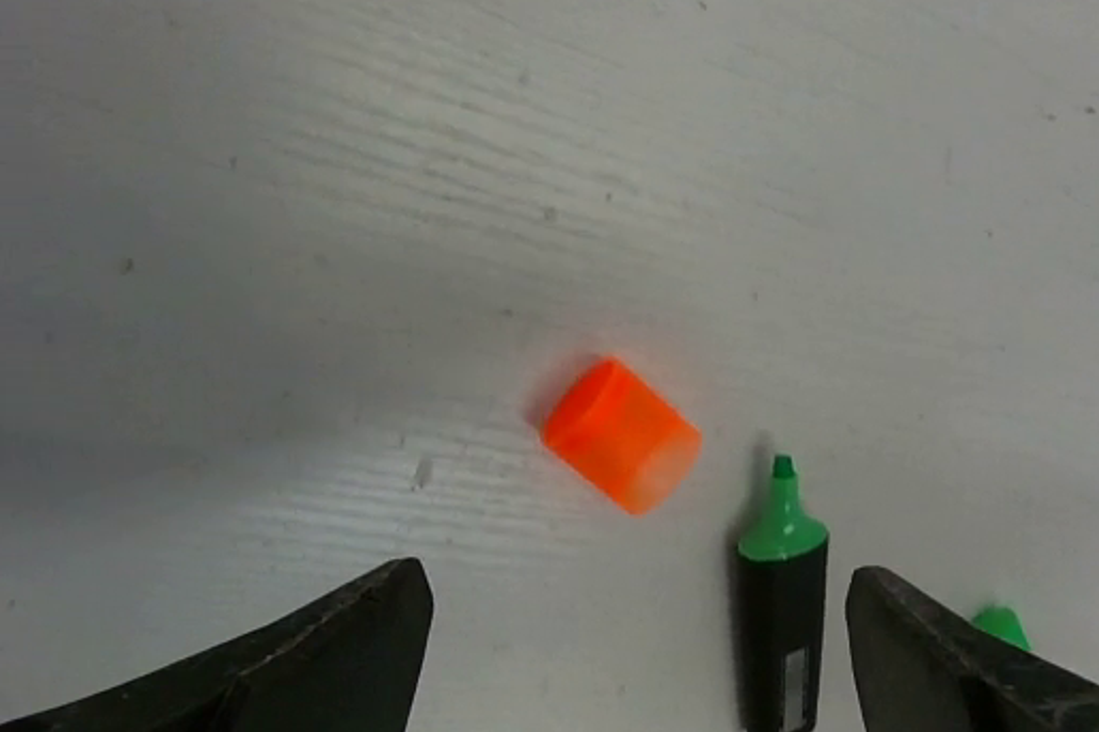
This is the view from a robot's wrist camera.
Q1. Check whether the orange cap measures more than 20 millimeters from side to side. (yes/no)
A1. yes

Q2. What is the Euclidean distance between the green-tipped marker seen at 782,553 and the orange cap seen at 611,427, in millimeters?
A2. around 64 millimeters

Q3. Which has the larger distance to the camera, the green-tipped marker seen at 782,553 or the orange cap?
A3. the green-tipped marker

